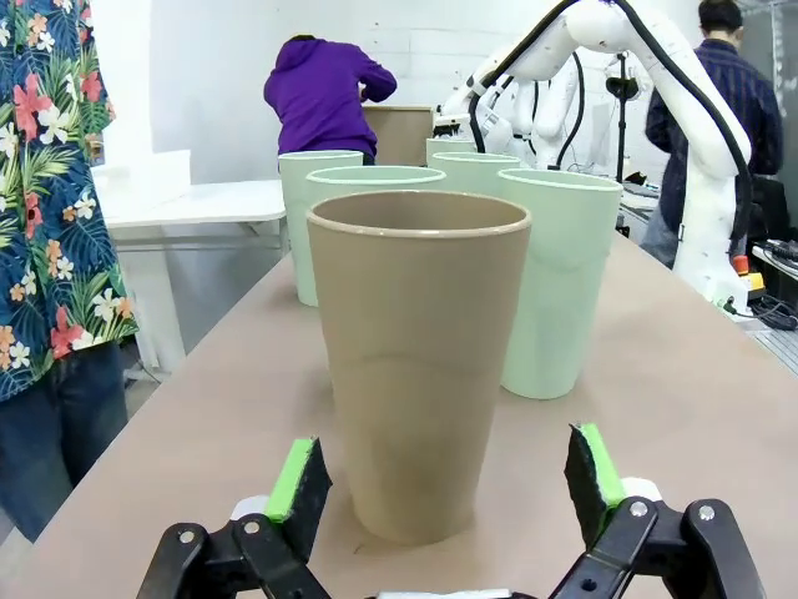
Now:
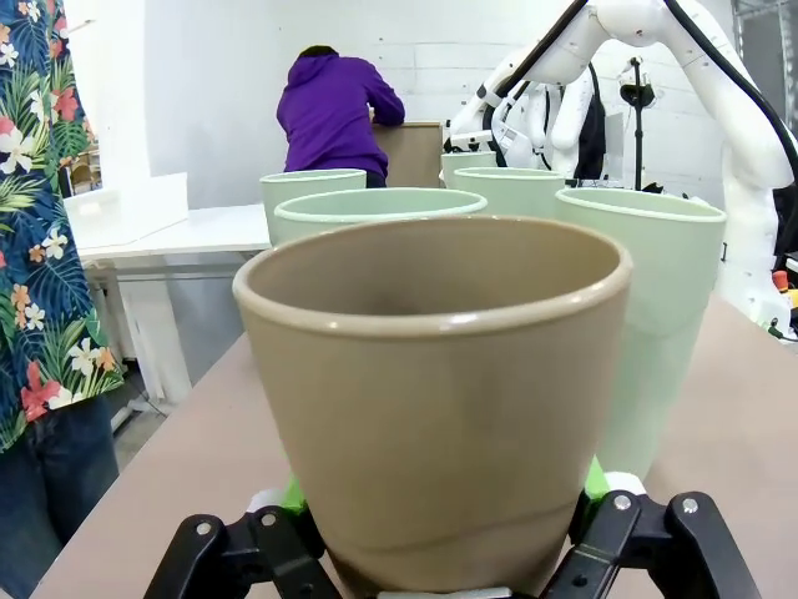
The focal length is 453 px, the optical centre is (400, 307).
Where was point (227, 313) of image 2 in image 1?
[221, 283]
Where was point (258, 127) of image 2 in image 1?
[250, 107]
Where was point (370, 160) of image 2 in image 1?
[361, 141]
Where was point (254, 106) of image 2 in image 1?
[252, 86]
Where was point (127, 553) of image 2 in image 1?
[165, 433]
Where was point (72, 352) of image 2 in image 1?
[96, 300]
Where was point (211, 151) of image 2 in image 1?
[209, 129]
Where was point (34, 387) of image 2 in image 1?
[61, 329]
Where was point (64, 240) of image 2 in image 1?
[93, 203]
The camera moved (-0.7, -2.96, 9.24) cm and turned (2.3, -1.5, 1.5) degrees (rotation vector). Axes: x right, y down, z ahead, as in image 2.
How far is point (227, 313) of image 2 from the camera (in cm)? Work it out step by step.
Same point in image 1: (221, 283)
Lens distortion: too large to triangulate
Estimated depth ≈ 220.4 cm
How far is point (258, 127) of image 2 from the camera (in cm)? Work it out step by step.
Same point in image 1: (250, 107)
Lens distortion: too large to triangulate
Estimated depth ≈ 246.8 cm
